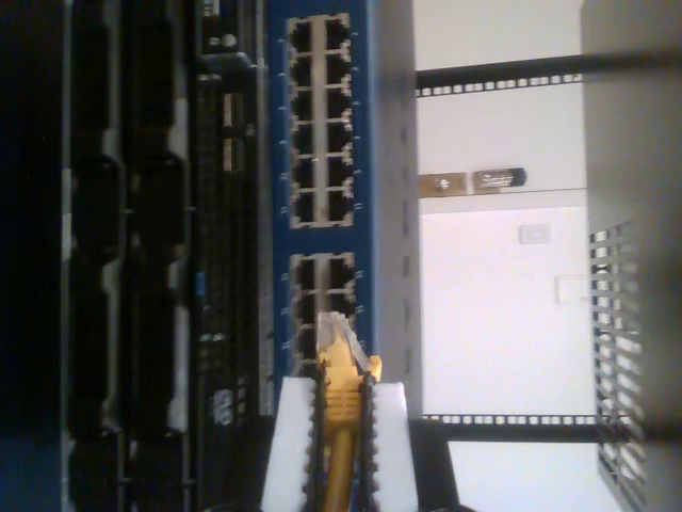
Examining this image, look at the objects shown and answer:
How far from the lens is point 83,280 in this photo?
10.69 inches

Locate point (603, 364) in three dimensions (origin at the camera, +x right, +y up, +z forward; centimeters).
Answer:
(23.4, -10.2, 60.2)

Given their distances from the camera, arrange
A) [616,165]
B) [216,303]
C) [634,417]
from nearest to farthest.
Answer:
[216,303] → [634,417] → [616,165]

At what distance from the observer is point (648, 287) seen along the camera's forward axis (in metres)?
0.438

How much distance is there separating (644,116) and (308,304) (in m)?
0.306

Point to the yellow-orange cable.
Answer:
(339, 428)

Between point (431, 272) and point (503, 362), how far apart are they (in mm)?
619

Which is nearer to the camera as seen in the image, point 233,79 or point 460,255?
point 233,79

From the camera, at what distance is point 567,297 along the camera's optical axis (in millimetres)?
3451

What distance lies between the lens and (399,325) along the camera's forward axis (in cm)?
33.9

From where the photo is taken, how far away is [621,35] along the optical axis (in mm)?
517

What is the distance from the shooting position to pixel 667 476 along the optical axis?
0.399 meters

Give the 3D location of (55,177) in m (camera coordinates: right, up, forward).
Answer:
(-0.125, 0.032, 0.278)

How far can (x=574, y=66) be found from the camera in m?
0.937

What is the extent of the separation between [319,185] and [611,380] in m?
0.409

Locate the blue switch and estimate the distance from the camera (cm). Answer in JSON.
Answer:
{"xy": [330, 159], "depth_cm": 26.9}

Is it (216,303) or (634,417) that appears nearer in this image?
(216,303)

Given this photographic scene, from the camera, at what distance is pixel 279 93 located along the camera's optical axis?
0.270 m
